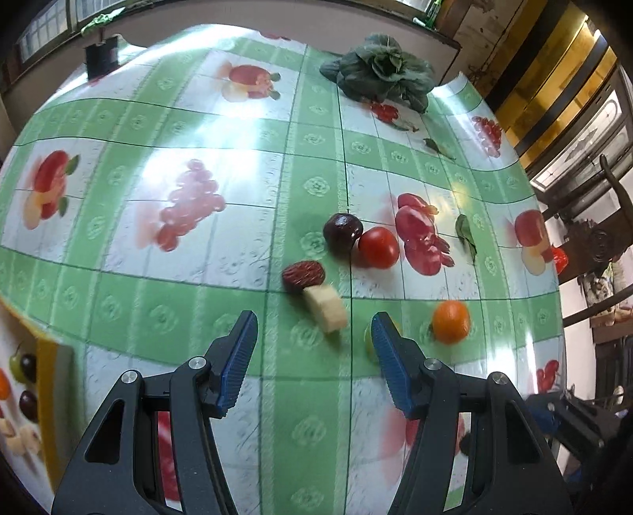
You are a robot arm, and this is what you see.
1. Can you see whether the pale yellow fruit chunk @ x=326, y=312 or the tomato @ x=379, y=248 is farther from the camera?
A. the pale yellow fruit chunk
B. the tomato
B
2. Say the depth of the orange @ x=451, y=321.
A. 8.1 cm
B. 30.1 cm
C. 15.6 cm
C
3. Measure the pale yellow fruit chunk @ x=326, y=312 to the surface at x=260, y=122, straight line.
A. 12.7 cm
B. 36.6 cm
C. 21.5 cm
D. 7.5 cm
C
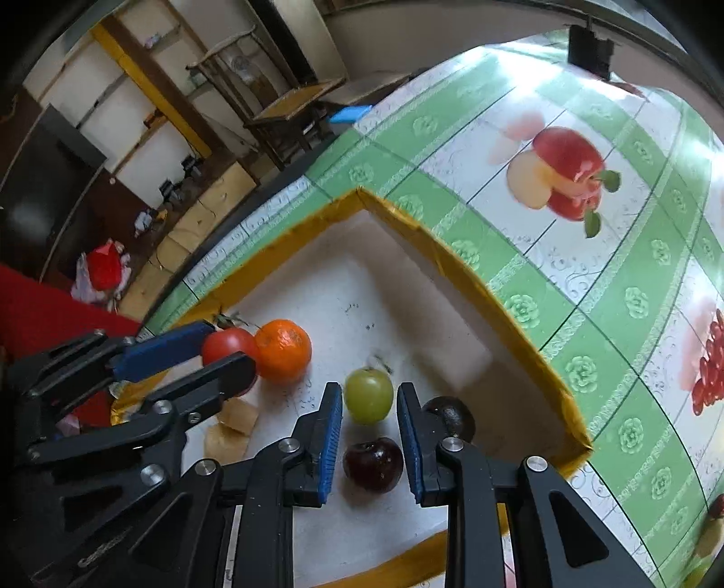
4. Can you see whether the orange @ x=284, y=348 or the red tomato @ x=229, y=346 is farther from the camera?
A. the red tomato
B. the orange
B
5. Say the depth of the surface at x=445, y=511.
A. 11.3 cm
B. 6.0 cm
A
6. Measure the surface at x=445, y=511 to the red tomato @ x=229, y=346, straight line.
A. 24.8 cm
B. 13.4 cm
B
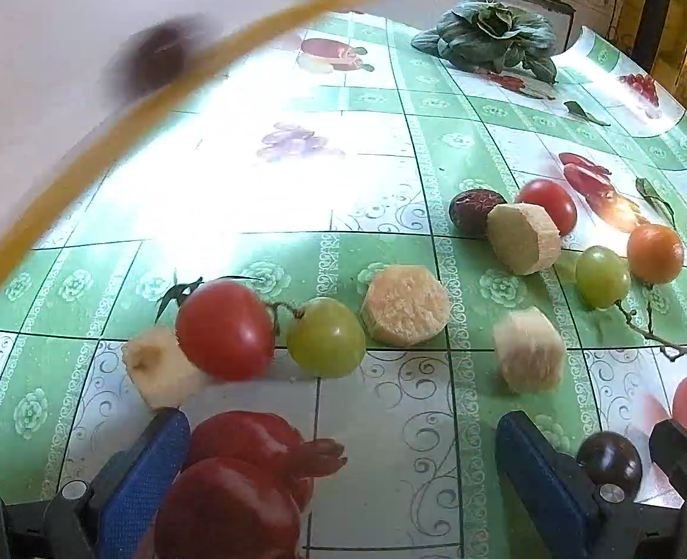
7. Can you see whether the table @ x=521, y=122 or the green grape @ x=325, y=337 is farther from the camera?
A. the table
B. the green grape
A
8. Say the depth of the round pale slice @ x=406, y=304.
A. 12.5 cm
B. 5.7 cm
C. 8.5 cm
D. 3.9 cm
A
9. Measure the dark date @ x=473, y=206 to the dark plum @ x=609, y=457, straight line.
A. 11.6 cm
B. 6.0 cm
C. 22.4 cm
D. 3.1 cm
A
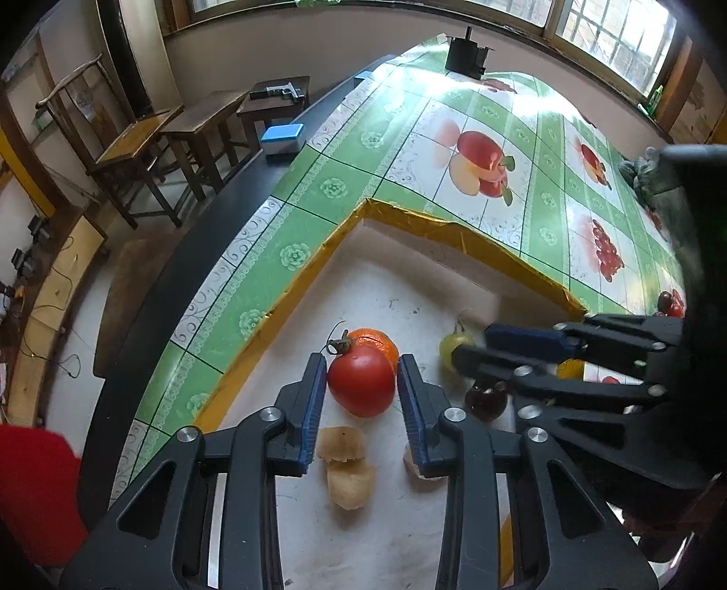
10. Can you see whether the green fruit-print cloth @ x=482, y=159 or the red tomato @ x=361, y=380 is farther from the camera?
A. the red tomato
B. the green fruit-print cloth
B
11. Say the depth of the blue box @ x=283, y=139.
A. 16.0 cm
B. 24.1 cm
B
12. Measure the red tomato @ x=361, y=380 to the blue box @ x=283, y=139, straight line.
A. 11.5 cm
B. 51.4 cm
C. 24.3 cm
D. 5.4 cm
C
